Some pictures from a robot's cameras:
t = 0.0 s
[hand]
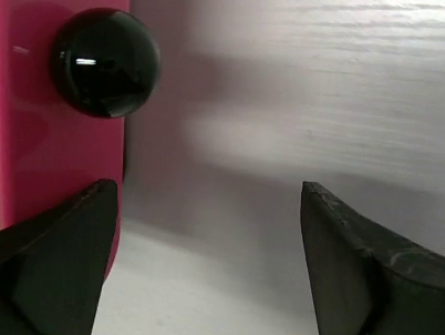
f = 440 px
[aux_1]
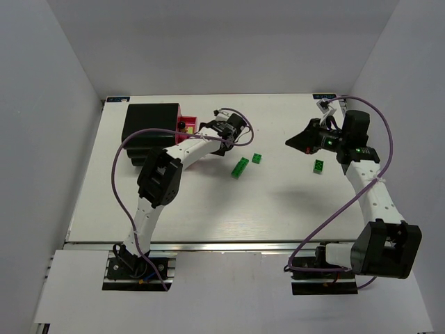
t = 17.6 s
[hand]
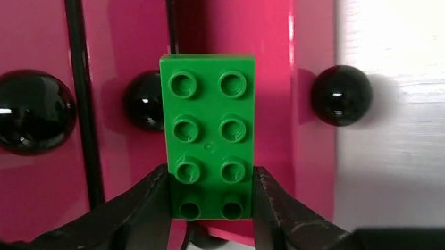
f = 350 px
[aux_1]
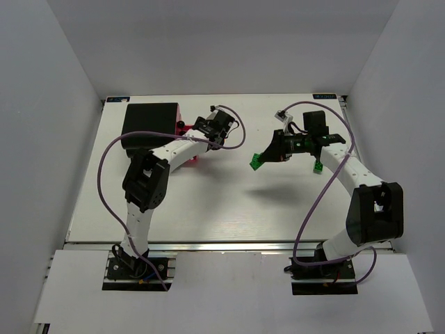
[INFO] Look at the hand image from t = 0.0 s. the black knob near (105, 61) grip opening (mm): 34
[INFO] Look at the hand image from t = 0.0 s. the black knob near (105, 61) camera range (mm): 127
